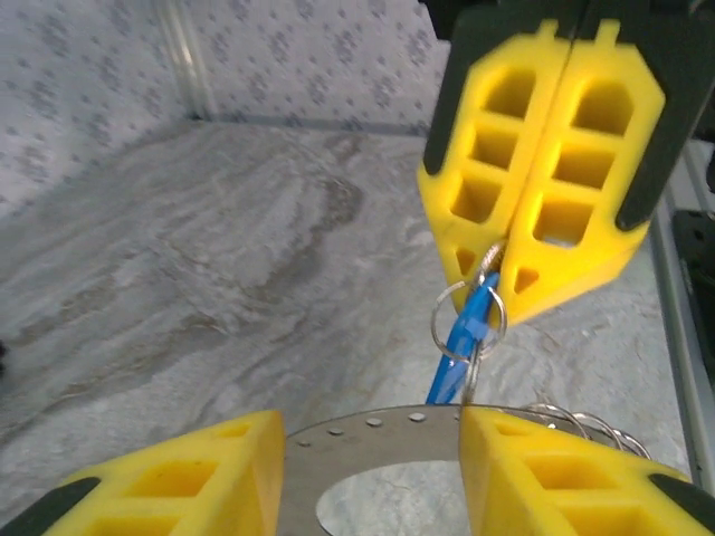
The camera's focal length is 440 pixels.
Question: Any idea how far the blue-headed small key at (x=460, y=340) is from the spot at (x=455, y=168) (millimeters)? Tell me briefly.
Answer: Just about 39 mm.

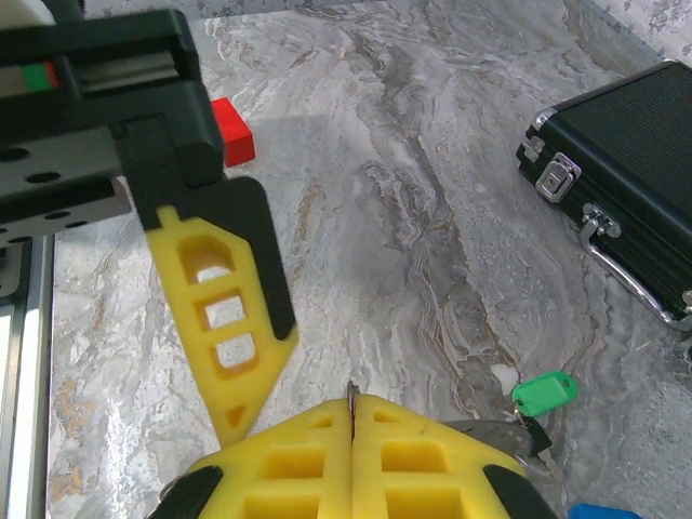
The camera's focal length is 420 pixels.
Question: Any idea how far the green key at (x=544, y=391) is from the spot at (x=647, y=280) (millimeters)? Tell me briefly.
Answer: Just about 130 mm.

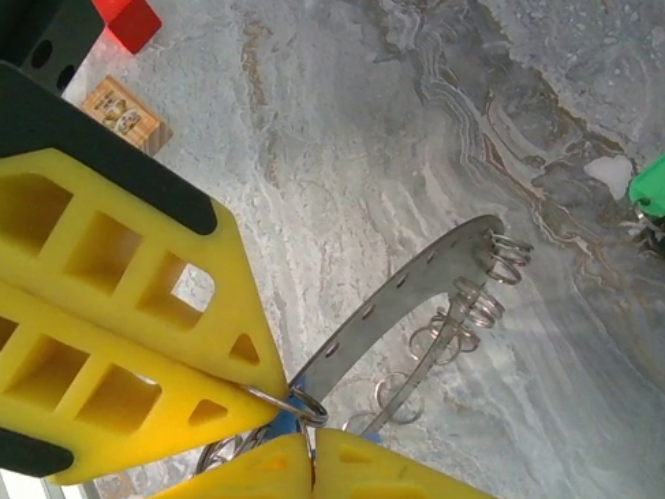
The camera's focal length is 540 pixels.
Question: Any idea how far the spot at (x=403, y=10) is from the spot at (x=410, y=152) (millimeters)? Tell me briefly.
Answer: Just about 91 mm.

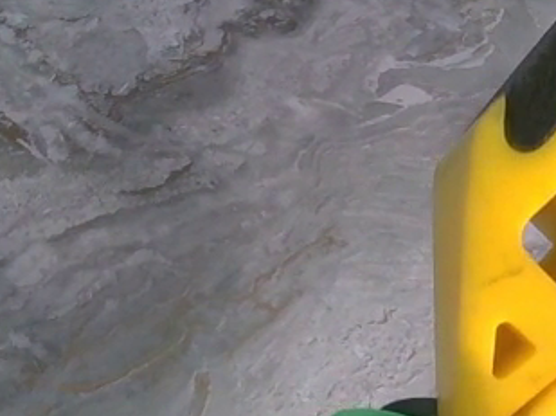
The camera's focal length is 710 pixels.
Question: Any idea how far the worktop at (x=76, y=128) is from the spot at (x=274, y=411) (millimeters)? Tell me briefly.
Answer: Just about 179 mm.

